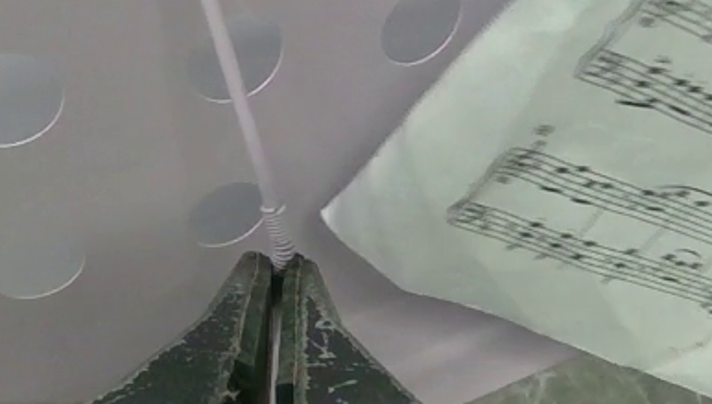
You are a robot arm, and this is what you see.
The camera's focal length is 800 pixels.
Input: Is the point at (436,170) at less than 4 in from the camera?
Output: No
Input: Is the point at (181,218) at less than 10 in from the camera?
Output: Yes
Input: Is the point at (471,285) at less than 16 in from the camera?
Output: Yes
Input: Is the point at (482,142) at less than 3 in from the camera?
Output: No
